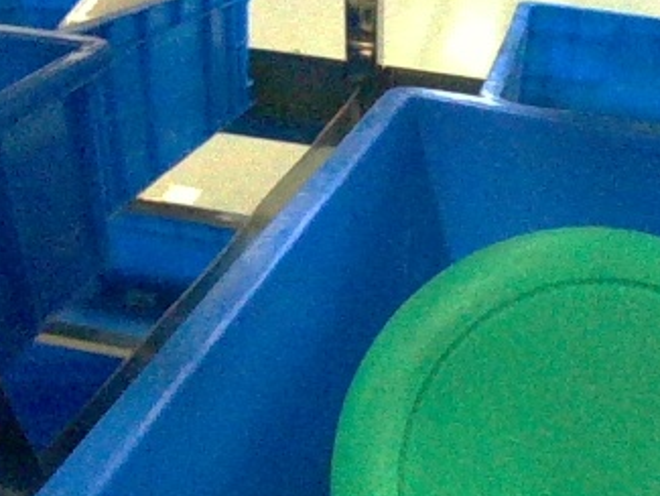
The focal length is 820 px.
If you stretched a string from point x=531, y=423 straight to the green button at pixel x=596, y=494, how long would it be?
0.8 cm

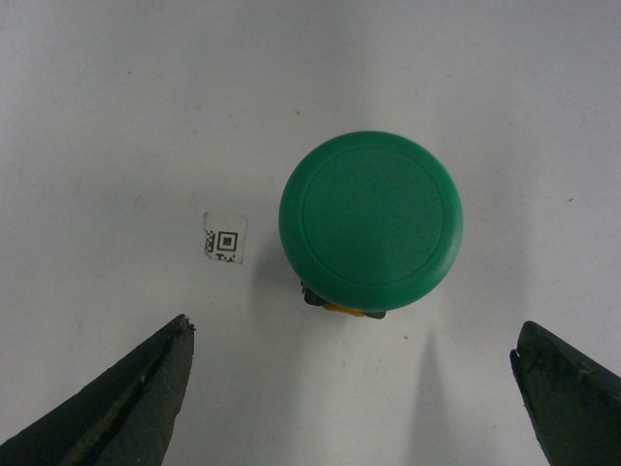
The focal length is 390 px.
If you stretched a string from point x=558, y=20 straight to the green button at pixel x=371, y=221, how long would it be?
16.3 cm

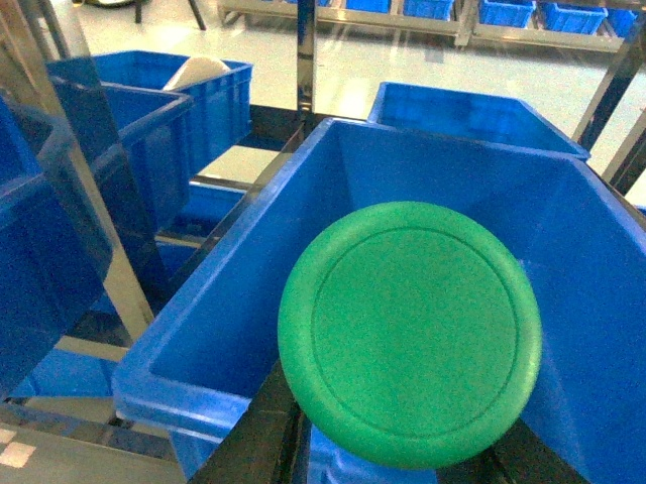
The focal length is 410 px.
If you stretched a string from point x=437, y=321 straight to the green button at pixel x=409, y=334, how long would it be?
0.5 cm

